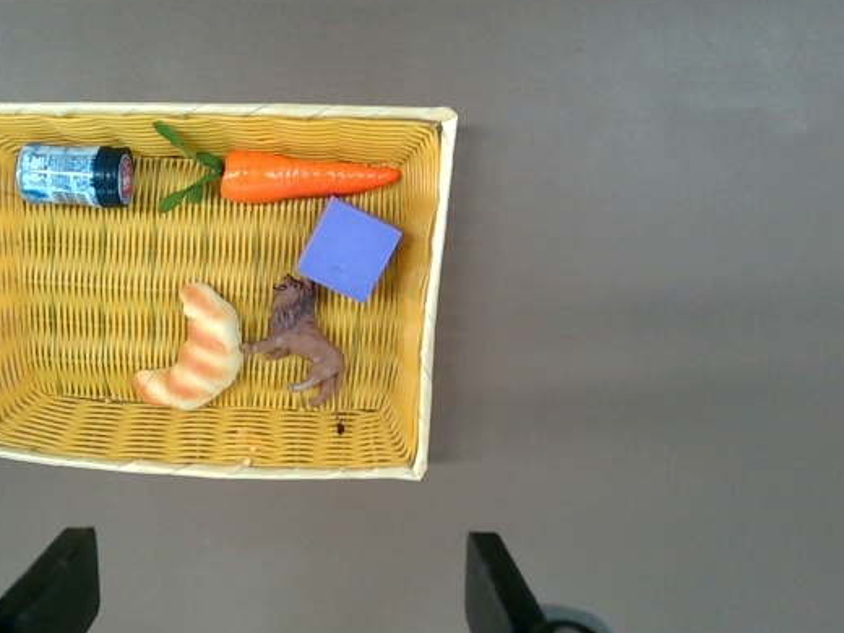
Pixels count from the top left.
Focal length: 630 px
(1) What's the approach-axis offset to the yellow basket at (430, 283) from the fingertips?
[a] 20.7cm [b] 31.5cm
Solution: [b] 31.5cm
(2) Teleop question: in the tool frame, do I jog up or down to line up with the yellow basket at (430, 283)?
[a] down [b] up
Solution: [b] up
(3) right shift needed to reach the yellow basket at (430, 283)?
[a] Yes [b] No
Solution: [a] Yes
